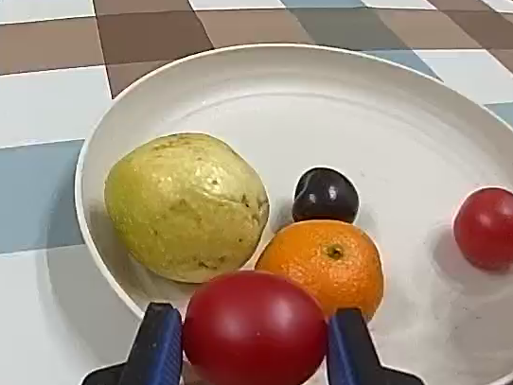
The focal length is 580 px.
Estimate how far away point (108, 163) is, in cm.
21.9
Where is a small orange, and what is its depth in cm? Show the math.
Pixel: (329, 258)
Opposite edges: (280, 230), (380, 298)
Span in the image = sqrt((380 - 280)^2 + (298 - 230)^2) = 121 px
True span: about 3.7 cm
Depth = focal length * true span / span in the image = 580 * 3.7 / 121 = 17.7 cm
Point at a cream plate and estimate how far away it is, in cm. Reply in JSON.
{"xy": [409, 139], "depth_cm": 28.0}
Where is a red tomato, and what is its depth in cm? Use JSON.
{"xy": [256, 336], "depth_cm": 11.7}
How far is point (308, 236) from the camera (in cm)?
17.7
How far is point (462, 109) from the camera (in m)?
0.274
